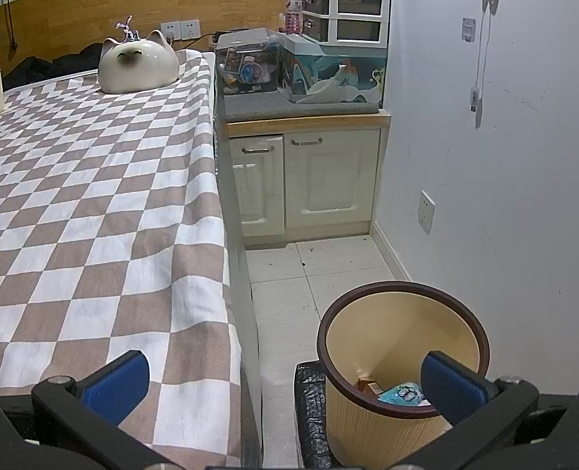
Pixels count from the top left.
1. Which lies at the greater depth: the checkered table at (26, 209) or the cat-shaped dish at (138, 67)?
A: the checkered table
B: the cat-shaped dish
B: the cat-shaped dish
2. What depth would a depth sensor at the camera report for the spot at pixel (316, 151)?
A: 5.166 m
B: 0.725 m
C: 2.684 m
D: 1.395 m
D: 1.395 m
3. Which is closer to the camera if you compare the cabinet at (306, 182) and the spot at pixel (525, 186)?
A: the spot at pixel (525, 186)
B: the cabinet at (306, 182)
A: the spot at pixel (525, 186)
